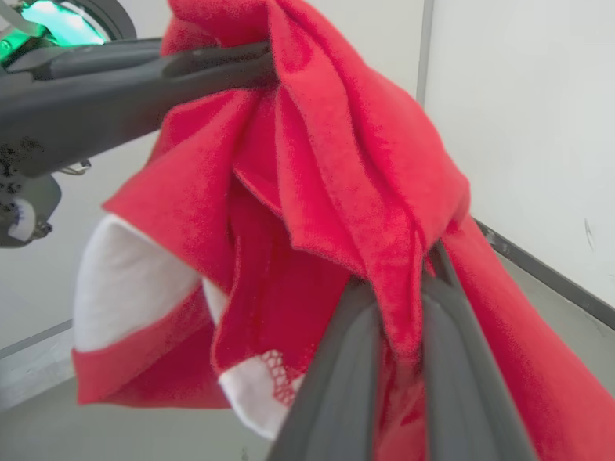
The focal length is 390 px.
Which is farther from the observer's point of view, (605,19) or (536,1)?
(536,1)

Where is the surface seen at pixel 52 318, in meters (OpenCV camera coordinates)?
(-0.479, 0.168, 0.840)

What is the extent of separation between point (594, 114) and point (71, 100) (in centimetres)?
77.1

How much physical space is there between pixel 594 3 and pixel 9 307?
113.9 cm

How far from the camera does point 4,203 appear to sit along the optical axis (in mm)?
163

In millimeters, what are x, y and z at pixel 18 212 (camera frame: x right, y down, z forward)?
(-109, -7, 168)

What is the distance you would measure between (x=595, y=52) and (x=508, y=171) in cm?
30.0

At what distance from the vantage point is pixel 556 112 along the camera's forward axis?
67.0 cm

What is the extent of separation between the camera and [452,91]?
881 millimetres

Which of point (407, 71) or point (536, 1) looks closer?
point (536, 1)

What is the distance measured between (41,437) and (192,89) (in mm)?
812

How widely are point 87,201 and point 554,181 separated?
0.88 metres

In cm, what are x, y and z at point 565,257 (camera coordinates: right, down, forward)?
(55.6, 6.2, 76.4)

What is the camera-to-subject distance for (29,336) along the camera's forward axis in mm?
836

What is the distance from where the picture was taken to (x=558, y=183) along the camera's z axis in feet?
2.36

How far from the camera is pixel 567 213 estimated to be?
0.72 m

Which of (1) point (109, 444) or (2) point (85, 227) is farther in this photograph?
(2) point (85, 227)

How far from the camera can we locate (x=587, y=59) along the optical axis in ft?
1.92

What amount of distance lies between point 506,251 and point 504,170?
203 millimetres

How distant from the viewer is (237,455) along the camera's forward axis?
24.82 inches

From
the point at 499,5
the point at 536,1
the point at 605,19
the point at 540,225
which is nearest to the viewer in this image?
the point at 605,19

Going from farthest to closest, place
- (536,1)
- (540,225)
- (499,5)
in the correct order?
1. (540,225)
2. (499,5)
3. (536,1)

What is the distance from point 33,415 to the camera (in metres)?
0.75
